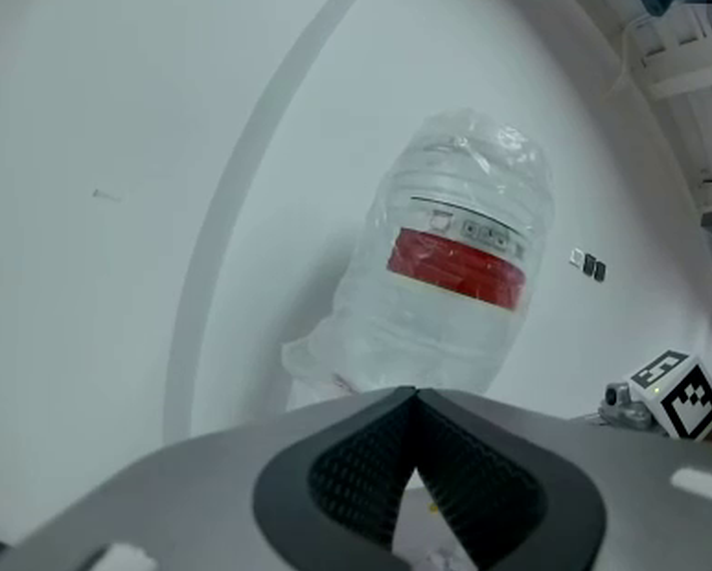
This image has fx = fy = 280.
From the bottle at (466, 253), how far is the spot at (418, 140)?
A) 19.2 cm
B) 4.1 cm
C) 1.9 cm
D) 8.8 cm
A

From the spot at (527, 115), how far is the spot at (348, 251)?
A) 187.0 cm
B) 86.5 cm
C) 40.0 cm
B

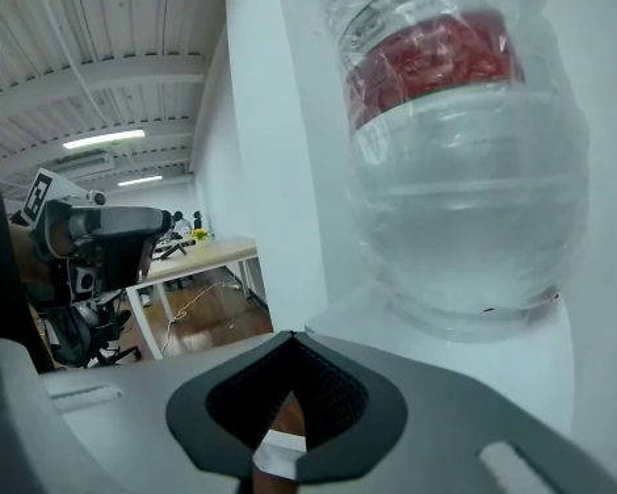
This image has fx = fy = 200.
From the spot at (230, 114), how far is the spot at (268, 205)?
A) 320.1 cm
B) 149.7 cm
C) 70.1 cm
B

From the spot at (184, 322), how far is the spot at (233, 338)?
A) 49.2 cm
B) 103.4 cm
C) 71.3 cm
C

